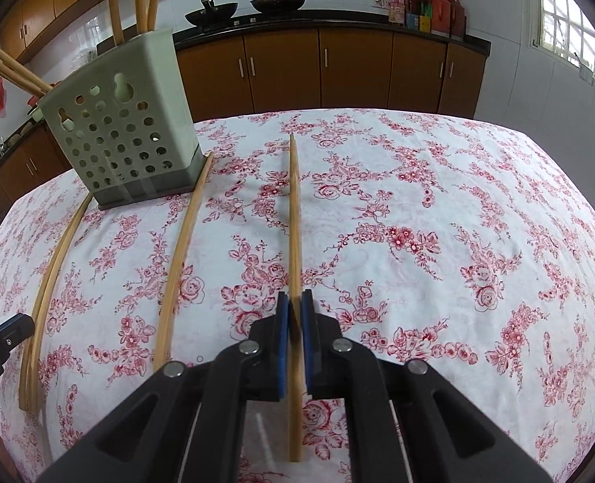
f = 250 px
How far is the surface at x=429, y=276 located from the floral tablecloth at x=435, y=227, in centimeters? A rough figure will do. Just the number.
5
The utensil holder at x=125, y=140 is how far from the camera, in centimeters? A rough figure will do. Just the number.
15
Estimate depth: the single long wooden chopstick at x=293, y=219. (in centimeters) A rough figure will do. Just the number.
17
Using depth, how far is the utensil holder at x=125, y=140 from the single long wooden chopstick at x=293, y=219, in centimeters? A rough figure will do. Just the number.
15
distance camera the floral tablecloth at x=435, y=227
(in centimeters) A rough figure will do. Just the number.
16
